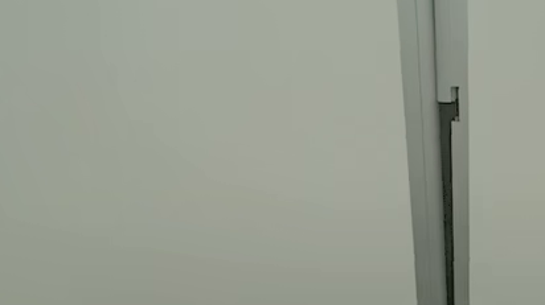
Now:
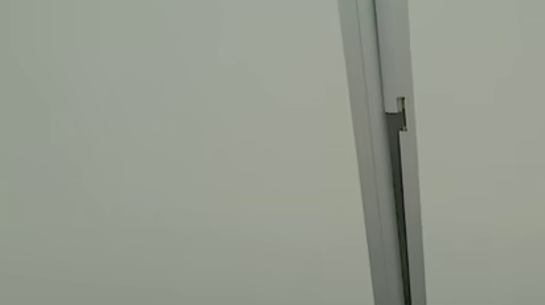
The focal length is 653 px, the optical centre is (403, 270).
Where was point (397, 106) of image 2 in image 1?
[451, 95]
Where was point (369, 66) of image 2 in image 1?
[422, 55]
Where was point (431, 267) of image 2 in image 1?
[475, 261]
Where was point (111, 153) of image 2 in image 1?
[159, 135]
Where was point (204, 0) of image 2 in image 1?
out of view
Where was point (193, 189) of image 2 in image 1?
[239, 173]
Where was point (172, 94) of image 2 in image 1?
[222, 77]
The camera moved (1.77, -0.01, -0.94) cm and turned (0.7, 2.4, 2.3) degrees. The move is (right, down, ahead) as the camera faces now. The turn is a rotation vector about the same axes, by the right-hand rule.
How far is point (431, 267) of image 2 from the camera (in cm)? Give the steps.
Same point in image 1: (475, 261)
Lens distortion: small
With the camera's turn undone = (475, 261) rotated by (-0.7, -2.4, -2.3) degrees = (447, 267)
Shift in x = 447 - 431 = 16 px
Pixels from centre = 447 - 403 = 44 px
Depth = (focal length * move right - pixels from centre * move ahead) / shift = (653 * 1.77 - 44 * (-0.94)) / 16 = (1155.81 - (-41.36)) / 16 = 1197.17 / 16 = 74.8 cm
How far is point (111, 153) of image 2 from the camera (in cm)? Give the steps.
Same point in image 1: (159, 135)
Lens distortion: small
With the camera's turn undone = (159, 135) rotated by (-0.7, -2.4, -2.3) degrees = (123, 152)
Shift in x = 123 - 111 = 12 px
Pixels from centre = 123 - 403 = -280 px
Depth = (focal length * move right - pixels from centre * move ahead) / shift = (653 * 1.77 - (-280) * (-0.94)) / 12 = (1155.81 - 263.2) / 12 = 892.61 / 12 = 74.4 cm
